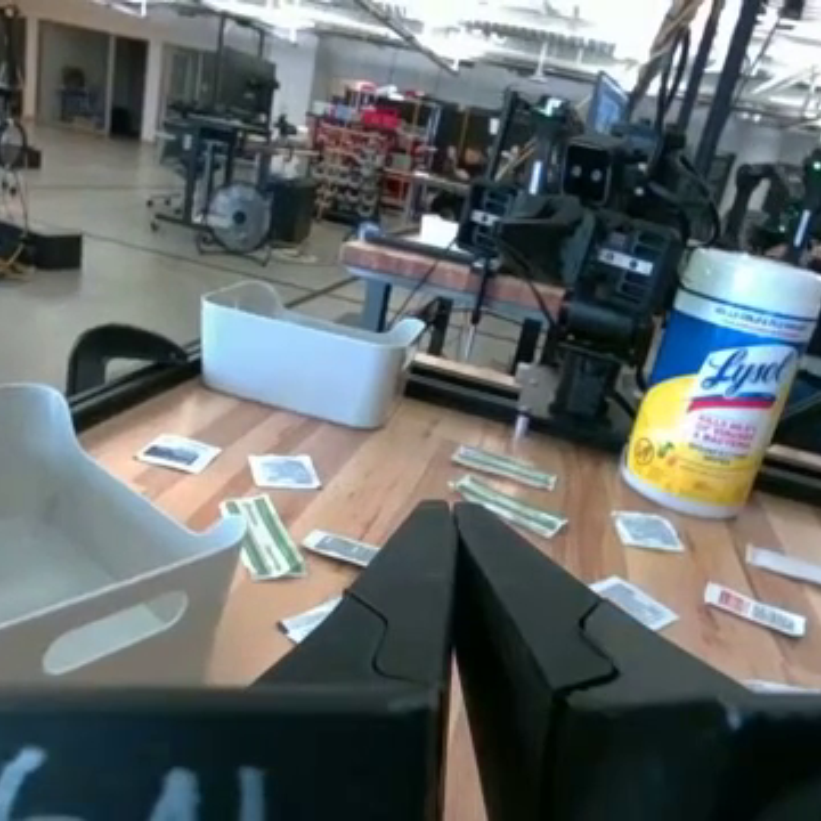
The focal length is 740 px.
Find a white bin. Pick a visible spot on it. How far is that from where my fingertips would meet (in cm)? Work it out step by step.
Where the fingertips would meet: pixel (461, 550), depth ≈ 11.0 cm
White bin: pixel (288, 361), depth ≈ 66.6 cm
Ahead = object depth - fingertip depth = 66.6 - 11.0 = 55.6 cm
Right of the fingertips ≈ -10.4 cm
Down from the fingertips ≈ -7.2 cm
Straight-line distance = sqrt(ahead^2 + right^2 + down^2) = sqrt(55.6^2 + (-10.4)^2 + (-7.2)^2) = 57.0 cm
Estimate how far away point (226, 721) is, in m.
0.035
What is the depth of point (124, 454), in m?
0.535
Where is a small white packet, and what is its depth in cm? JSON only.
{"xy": [785, 623], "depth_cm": 48.5}
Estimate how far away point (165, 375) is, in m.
0.665
